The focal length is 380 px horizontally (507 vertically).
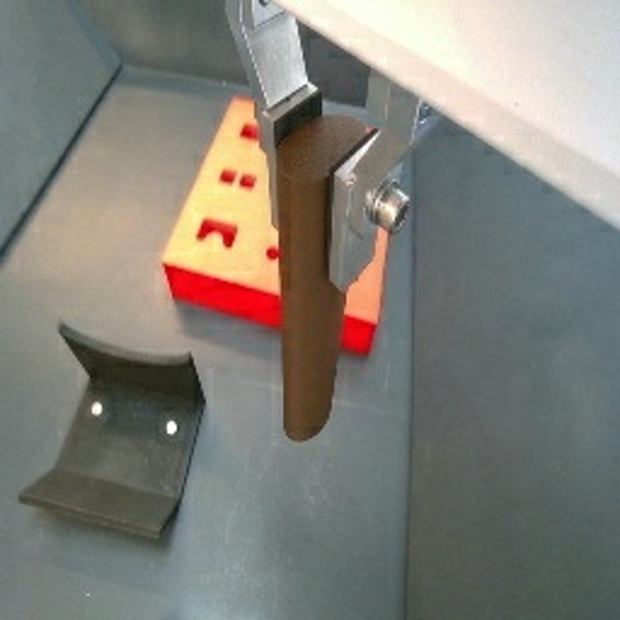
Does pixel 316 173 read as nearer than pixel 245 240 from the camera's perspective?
Yes

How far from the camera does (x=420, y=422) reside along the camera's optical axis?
0.37m

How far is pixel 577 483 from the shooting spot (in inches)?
10.02

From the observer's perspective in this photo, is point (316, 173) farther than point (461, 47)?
Yes

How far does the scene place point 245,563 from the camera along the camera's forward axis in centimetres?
32.3

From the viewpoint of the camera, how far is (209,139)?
0.56 m

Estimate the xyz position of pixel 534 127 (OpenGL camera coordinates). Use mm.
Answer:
(38, 23, -62)

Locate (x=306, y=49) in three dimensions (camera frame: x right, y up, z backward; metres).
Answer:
(0.005, 0.298, -0.574)

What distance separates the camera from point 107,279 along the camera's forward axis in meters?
0.44

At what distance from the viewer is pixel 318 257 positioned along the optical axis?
145mm

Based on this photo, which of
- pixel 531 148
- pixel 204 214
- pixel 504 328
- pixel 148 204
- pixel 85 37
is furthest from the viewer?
pixel 85 37

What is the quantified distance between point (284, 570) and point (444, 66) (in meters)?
0.33

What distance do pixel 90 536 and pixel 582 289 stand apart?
0.44 metres

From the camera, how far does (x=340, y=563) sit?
0.33m

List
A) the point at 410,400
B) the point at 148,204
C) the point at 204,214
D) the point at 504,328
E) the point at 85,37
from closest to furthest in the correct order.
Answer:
1. the point at 504,328
2. the point at 410,400
3. the point at 204,214
4. the point at 148,204
5. the point at 85,37

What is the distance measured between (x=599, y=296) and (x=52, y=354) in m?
0.51

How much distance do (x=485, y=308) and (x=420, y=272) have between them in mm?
101

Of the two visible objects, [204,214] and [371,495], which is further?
[204,214]

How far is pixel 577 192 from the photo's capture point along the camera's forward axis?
63 mm

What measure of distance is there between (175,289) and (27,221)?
22.2 centimetres

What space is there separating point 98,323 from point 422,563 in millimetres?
373

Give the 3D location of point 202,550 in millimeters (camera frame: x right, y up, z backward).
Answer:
(-87, -157, -325)

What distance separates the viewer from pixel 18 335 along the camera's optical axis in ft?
1.32
